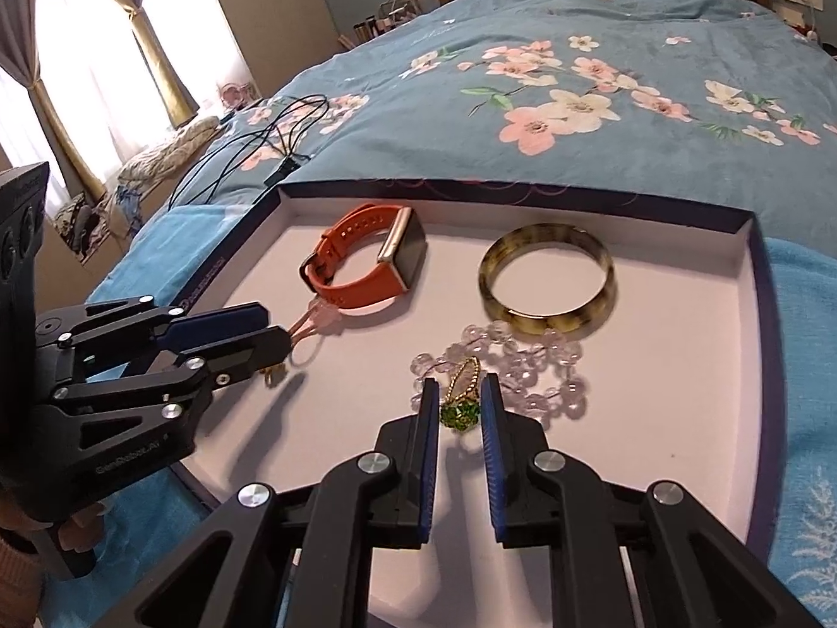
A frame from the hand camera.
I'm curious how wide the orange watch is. 6.9 cm
